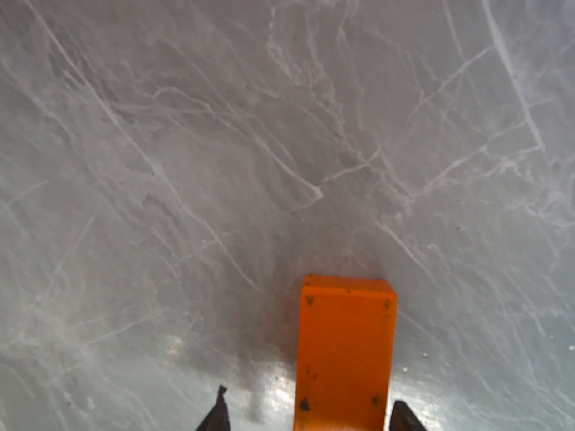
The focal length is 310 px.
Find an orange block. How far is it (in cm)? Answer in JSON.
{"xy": [346, 308], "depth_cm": 9.1}
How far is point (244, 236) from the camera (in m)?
0.10
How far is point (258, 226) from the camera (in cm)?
10.2
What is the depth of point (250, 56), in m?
0.09
